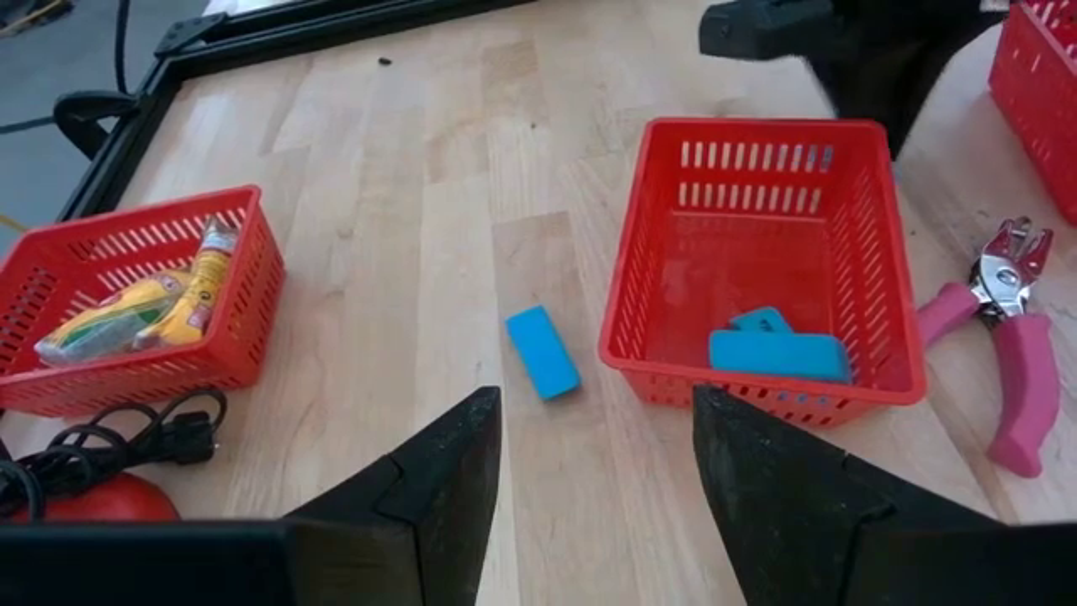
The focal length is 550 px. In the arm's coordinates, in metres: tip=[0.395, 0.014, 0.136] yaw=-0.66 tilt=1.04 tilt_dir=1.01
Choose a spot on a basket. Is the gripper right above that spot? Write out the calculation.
Basket: pixel (76, 260)
Spot straight below the gripper: (629, 577)
Error right in the picture ~ -0.320 m
Error up in the picture ~ 0.179 m
Picture right, in the arm's axes = (cos(yaw), sin(yaw)) = (cos(-0.66), sin(-0.66)) = (0.790, -0.613)
Picture up, in the arm's axes = (-sin(yaw), cos(yaw)) = (0.613, 0.790)
Move = error right * picture right + error up * picture up = -0.320 * (0.790, -0.613) + 0.179 * (0.613, 0.790) = (-0.143, 0.338) m
Target = tip + move = (0.395, 0.014) + (-0.143, 0.338) = (0.252, 0.352) m
Length of the move = sqrt((-0.143)**2 + 0.338**2) = 0.367 m
Lined up (within 0.02 m)? 0.367 >= 0.02, so no
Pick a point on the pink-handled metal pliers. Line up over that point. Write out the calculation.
Pink-handled metal pliers: pixel (993, 297)
Spot straight below the gripper: (629, 577)
Error right in the picture ~ 0.176 m
Error up in the picture ~ 0.106 m
Picture right, in the arm's axes = (cos(yaw), sin(yaw)) = (cos(-0.66), sin(-0.66)) = (0.790, -0.613)
Picture up, in the arm's axes = (-sin(yaw), cos(yaw)) = (0.613, 0.790)
Move = error right * picture right + error up * picture up = 0.176 * (0.790, -0.613) + 0.106 * (0.613, 0.790) = (0.204, -0.024) m
Target = tip + move = (0.395, 0.014) + (0.204, -0.024) = (0.599, -0.010) m
Length of the move = sqrt(0.204**2 + (-0.024)**2) = 0.205 m
Lined up already (within 0.02 m)? 0.205 >= 0.02, so no
